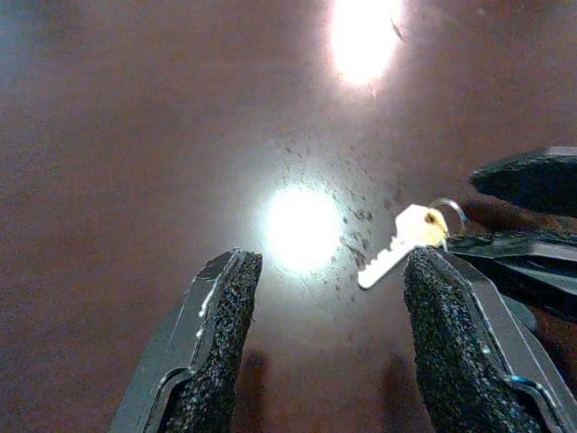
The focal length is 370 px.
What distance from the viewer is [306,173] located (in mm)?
191

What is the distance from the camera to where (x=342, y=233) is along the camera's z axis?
173 mm

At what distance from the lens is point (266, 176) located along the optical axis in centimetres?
19.1

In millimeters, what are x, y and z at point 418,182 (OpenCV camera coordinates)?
(65, -17, 188)

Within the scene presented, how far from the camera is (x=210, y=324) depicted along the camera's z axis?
0.075 m

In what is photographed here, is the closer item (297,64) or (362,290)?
(362,290)

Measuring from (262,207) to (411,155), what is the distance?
0.085m

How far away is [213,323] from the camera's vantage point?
0.076 m

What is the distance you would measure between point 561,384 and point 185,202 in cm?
15.9

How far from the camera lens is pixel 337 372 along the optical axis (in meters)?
0.141

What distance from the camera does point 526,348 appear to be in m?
0.068

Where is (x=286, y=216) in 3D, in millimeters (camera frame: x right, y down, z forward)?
(-3, 0, 179)

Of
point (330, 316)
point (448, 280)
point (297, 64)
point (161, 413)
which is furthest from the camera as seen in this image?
point (297, 64)

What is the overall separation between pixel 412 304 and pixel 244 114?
15.0 cm

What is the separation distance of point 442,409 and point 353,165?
13.3 cm

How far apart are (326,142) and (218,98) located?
72 mm

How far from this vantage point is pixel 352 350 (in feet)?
0.476

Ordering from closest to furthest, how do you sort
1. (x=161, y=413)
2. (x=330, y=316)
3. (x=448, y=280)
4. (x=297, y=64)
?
(x=161, y=413)
(x=448, y=280)
(x=330, y=316)
(x=297, y=64)

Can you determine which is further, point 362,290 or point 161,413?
point 362,290

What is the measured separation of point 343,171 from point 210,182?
6.9 cm

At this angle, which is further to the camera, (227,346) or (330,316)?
(330,316)

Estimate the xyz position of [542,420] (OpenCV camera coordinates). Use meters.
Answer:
(0.042, 0.034, 0.062)

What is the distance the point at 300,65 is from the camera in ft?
0.773
